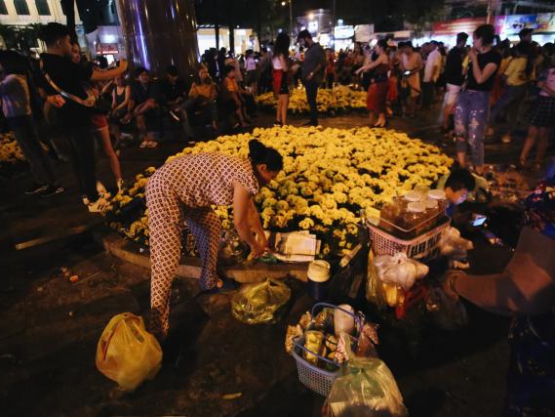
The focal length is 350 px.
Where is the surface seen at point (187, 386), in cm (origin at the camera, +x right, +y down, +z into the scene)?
(-71, 140, 275)

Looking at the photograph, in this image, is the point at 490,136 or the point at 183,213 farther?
the point at 490,136

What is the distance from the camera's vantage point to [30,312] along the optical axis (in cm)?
362

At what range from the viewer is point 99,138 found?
18.4 ft

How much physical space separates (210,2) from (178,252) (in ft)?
127

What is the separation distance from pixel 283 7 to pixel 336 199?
66.9 m

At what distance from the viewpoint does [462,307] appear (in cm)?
306

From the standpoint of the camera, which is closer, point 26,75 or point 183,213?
point 183,213

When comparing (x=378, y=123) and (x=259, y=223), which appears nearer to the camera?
(x=259, y=223)

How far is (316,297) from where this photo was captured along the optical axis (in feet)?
10.7

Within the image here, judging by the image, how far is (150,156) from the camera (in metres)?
8.37

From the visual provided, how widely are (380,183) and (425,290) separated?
2381mm

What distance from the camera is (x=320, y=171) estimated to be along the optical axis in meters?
5.58

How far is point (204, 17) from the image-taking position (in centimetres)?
3636

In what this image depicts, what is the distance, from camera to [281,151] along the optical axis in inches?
255

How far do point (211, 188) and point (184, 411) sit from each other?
169 cm

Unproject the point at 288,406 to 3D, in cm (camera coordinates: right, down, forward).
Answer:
(8, 146, 256)

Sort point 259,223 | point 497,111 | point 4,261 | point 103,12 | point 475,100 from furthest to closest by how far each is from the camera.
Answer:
point 103,12
point 497,111
point 475,100
point 4,261
point 259,223

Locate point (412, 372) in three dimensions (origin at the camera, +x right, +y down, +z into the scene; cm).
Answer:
(107, 130, 277)

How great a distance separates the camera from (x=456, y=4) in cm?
5051

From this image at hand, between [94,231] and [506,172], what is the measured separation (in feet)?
22.9

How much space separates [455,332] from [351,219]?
1.61 m

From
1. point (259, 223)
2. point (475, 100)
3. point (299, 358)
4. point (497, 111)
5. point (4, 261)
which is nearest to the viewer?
point (299, 358)
